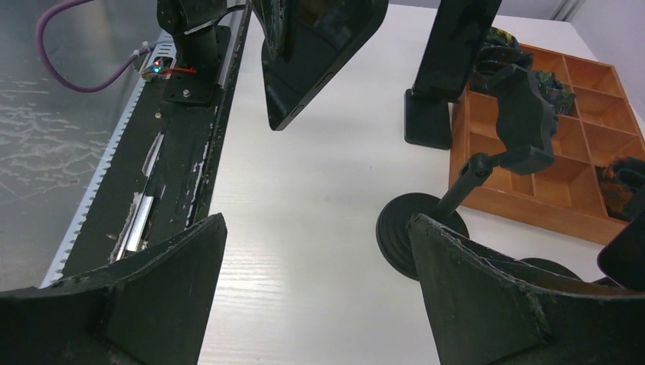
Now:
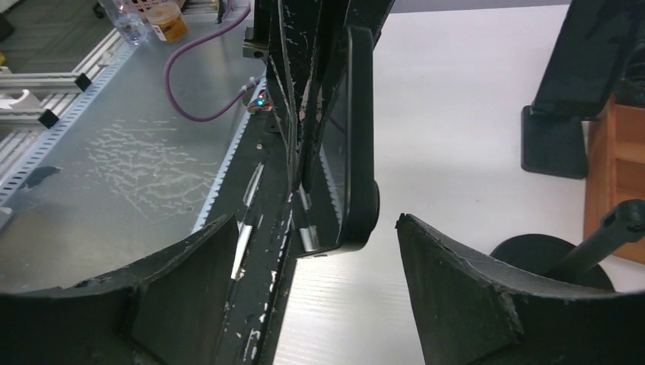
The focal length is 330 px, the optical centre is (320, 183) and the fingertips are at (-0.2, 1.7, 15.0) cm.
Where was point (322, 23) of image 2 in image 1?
out of view
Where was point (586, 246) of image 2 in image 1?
[449, 193]
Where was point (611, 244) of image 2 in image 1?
[465, 189]
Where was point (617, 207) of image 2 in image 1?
[469, 159]
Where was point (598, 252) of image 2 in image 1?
[457, 198]
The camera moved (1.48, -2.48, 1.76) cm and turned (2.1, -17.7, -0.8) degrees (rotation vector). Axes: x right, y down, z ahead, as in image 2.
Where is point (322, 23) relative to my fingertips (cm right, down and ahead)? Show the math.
Match in image 1: out of view, so can't triangulate
Depth ≈ 14.8 cm
Right of the camera = (x − centre x) × depth ÷ focal length = (322 − 320) × 14.8 ÷ 330 = 0.1 cm
Down from the camera = (y − centre y) × depth ÷ focal length = (23 − 183) × 14.8 ÷ 330 = -7.2 cm
Offset = (right, down, depth) − fingertips = (0.1, -7.2, 14.8) − (-0.2, 1.7, 15.0) = (0.3, -8.9, -0.2) cm
If I closed now, would that point be between the fingertips? no
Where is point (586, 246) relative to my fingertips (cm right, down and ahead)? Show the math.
Match in image 1: (449, 193)
Lens distortion: small
Corrected for the turn = (449, 193) rotated by (-2.1, 17.7, 0.8) degrees = (588, 211)
Shift in y = 211 − 246 = -35 px
Pixels from centre = 211 − 183 = 28 px
Depth = (focal length × move down − pixels from centre × move ahead) ÷ shift = (330 × (-2.48) − 28 × 1.76) ÷ (-35) = (-818.4 − 49.28) ÷ (-35) = -867.68 ÷ (-35) = 24.8 cm
Right of the camera ≈ 20.2 cm
Down from the camera ≈ 4.8 cm
Offset = (right, down, depth) − fingertips = (20.2, 4.8, 24.8) − (-0.2, 1.7, 15.0) = (20.4, 3.1, 9.8) cm
If I closed now, would that point be between the fingertips? no
